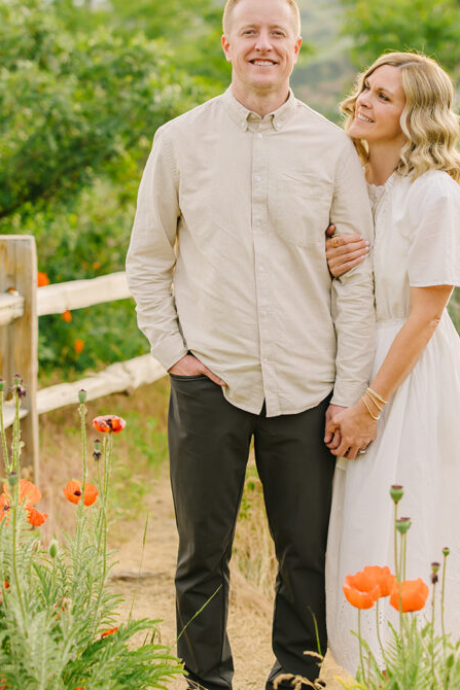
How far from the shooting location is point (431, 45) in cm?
1342

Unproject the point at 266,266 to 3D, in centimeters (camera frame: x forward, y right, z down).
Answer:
(274, 10, -23)

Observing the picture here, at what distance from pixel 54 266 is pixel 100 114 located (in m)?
1.16

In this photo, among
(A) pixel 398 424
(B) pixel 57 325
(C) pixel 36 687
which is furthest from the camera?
(B) pixel 57 325

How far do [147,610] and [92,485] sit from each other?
6.66 feet

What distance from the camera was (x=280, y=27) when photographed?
2682 millimetres

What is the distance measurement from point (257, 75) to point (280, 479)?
120cm

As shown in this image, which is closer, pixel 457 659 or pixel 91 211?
pixel 457 659

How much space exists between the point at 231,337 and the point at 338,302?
13.3 inches

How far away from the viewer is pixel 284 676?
8.63 ft

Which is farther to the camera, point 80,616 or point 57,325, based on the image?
point 57,325

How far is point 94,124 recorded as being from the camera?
6.33 metres

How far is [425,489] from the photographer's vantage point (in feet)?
9.10

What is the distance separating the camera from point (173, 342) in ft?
9.32

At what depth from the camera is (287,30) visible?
8.87 ft

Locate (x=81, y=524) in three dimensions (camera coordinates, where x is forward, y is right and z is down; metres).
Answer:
(2.28, -0.35, 0.43)

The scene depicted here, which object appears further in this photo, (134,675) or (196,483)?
(196,483)

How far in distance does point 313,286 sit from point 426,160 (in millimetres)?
499

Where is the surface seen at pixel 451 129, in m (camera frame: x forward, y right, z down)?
(2.77, 0.66, -0.64)

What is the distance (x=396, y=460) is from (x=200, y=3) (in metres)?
21.7

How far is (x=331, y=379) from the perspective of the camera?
9.26 ft

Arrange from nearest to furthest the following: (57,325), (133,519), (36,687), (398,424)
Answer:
(36,687), (398,424), (133,519), (57,325)

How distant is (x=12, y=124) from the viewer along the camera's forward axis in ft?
20.3
